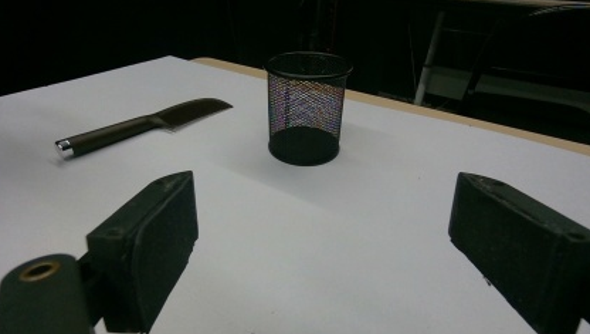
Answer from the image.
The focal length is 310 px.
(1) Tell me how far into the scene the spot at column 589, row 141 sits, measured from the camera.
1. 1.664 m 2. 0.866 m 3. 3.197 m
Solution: 2
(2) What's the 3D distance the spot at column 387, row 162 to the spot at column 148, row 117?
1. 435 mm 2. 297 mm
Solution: 2
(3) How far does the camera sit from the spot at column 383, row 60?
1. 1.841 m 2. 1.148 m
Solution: 1
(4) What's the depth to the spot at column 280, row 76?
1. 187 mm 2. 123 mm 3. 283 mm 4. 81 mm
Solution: 3
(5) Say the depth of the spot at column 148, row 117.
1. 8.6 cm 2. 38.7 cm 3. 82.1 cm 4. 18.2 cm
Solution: 2
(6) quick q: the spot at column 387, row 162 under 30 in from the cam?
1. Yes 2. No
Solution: 1
